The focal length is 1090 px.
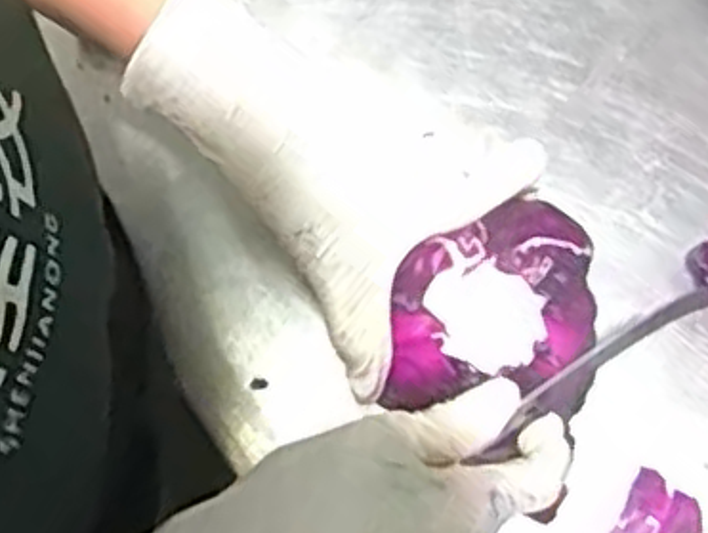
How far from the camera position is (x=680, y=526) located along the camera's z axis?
0.488m

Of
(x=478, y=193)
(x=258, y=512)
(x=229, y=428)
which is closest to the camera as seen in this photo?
(x=258, y=512)

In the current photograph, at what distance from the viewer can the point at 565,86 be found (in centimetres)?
55.0

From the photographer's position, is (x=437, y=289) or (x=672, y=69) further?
(x=672, y=69)

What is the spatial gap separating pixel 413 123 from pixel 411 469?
0.121 metres

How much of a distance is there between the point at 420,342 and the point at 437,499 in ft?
0.215

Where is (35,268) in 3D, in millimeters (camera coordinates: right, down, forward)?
(-94, 0, 328)

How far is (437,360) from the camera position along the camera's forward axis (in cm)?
41.4

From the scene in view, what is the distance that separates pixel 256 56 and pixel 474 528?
17.5 centimetres

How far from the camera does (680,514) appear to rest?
0.489 meters

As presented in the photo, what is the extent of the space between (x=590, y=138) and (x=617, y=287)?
0.078 meters

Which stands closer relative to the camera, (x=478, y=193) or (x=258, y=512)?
(x=258, y=512)

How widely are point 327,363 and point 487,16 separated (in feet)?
0.654

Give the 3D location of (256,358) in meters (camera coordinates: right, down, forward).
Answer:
(-0.045, 0.042, 0.512)

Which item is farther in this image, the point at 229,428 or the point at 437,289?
the point at 229,428

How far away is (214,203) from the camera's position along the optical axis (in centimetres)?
53.1

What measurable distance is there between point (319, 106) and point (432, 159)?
4.6 centimetres

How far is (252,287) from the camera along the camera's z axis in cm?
51.9

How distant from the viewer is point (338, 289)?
1.302ft

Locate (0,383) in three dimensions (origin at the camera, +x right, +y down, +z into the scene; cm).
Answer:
(-9.9, 3.2, 31.5)

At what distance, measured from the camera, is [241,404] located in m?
0.507

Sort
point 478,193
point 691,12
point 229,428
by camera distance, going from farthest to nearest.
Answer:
point 691,12
point 229,428
point 478,193

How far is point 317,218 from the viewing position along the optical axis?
0.383 metres
